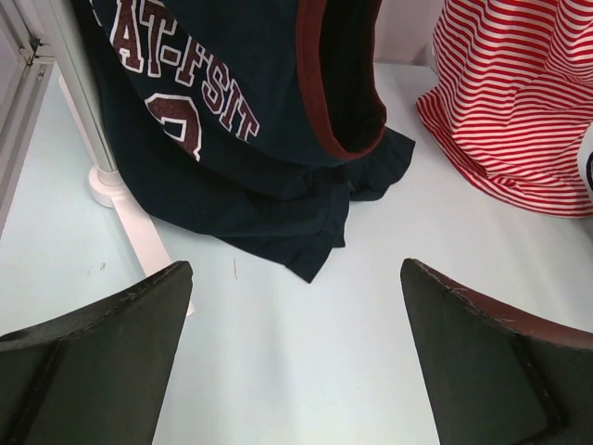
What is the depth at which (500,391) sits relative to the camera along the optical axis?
3.03 inches

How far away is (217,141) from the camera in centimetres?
35.7

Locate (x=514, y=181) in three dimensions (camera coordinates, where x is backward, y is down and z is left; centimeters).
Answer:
(-51.4, -6.3, -30.7)

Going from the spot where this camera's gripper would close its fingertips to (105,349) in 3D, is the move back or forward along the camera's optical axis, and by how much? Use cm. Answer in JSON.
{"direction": "back", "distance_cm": 6.5}

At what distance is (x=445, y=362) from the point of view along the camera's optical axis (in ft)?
0.347

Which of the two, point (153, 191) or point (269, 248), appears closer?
point (153, 191)

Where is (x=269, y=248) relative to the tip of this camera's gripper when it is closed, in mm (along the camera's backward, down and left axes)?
(-263, 9, 33)

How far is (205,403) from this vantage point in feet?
1.095

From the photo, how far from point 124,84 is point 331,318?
0.303m

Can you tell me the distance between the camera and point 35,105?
0.473 meters

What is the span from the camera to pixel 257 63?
0.249 meters

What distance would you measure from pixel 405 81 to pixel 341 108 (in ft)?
1.296

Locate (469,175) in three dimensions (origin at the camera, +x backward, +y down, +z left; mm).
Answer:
(-531, -73, -250)

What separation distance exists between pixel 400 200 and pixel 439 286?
1.313 feet

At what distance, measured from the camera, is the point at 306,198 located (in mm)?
403

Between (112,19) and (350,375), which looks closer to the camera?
(112,19)

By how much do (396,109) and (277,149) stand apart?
0.354m

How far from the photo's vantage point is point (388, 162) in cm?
50.5

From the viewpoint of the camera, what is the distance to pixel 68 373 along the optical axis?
0.231 feet

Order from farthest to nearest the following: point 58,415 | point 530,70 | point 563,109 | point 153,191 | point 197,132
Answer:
1. point 563,109
2. point 530,70
3. point 153,191
4. point 197,132
5. point 58,415

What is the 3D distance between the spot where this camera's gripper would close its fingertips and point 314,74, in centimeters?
16.2

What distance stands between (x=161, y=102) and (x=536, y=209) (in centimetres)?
51.4

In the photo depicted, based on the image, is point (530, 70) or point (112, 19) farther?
point (530, 70)

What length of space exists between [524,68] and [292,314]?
1.340ft

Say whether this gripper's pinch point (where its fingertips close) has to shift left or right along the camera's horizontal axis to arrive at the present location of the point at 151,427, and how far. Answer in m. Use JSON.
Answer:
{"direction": "left", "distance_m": 0.044}

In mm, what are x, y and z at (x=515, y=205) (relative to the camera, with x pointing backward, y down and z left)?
(-524, -29, -315)

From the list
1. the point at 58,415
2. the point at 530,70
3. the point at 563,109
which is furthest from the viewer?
the point at 563,109
